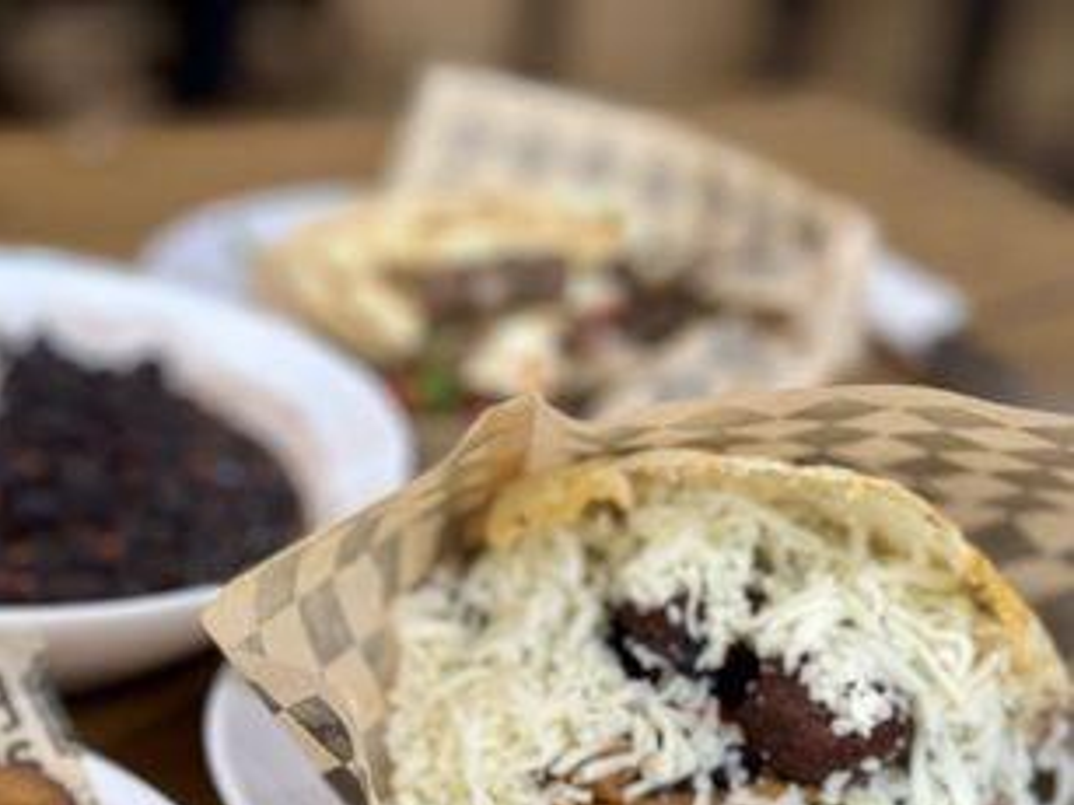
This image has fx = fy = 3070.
Q1. Guess how far the checkered paper liner at pixel [666, 218] is from the lens. Roughly is fine. Say it as you would aloud.
A1. eighty-five centimetres

Q2. I want to know how far the spot at [550, 638] is from the camera. Roughly is fine. Say it as you would aloud.
A2. sixty centimetres

Q3. Camera-to-spot at [407, 264] range? Roughly is fine. Say it as you would aloud.
A3. eighty-two centimetres

